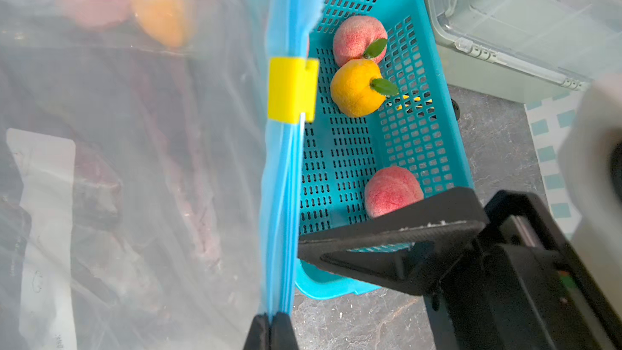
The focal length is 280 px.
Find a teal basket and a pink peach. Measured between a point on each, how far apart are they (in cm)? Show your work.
Teal basket: pixel (408, 135), depth ≈ 41.1 cm
Pink peach: pixel (360, 31), depth ≈ 38.9 cm
Offset in the image plane ≈ 15.1 cm
Depth offset = 41.1 − 38.9 = 2.2 cm
Total distance = √(offset in the image plane² + depth offset²) = √(15.1² + 2.2²) = 15.3 cm
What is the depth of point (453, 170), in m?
0.36
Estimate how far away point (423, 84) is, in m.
0.39
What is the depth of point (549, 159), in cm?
61.2
